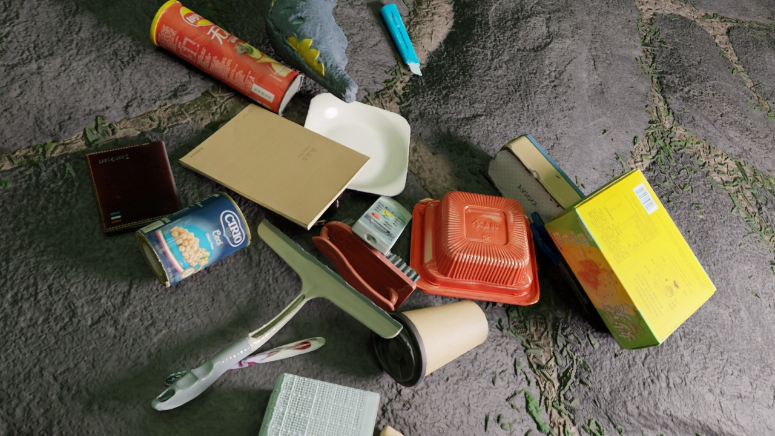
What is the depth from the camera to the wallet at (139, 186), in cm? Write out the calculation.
Edges: (125, 147), (143, 225)
Physical size parallel to the image plane ≈ 10.2 cm
Size in pixels = √((143 − 125)² + (225 − 147)²) = 80 px
Focal length ≈ 560 px
Depth = focal length × physical size / size in pixels = 560 × 10.2 / 80 = 71.4 cm
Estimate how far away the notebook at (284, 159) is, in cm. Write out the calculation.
Edges: (180, 161), (367, 157)
Physical size parallel to the image plane ≈ 25.5 cm
Size in pixels = √((367 − 180)² + (161 − 157)²) = 187 px
Depth = focal length × physical size / size in pixels = 560 × 25.5 / 187 = 76.4 cm
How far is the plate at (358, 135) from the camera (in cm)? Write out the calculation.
Edges: (303, 126), (409, 157)
Physical size parallel to the image plane ≈ 16.5 cm
Size in pixels = √((409 − 303)² + (157 − 126)²) = 110 px
Depth = focal length × physical size / size in pixels = 560 × 16.5 / 110 = 84.0 cm
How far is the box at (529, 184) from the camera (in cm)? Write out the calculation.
Edges: (501, 147), (561, 213)
Physical size parallel to the image plane ≈ 13.9 cm
Size in pixels = √((561 − 501)² + (213 − 147)²) = 89 px
Depth = focal length × physical size / size in pixels = 560 × 13.9 / 89 = 87.5 cm
